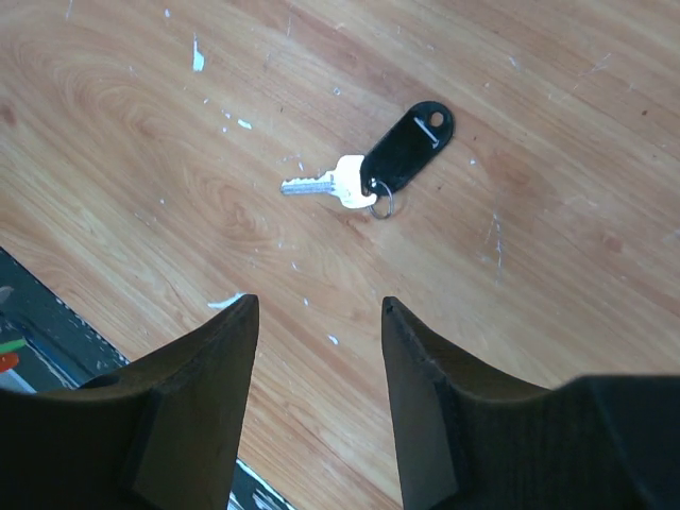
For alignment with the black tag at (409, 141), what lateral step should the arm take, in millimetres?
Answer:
right by 38
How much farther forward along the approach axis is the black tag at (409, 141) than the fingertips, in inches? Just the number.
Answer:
2.9
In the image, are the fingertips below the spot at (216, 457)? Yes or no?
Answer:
No
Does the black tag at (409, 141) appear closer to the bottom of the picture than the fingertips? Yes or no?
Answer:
No
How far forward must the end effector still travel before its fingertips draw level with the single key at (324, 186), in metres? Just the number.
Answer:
0.076
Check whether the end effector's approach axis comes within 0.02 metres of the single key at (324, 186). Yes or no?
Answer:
Yes
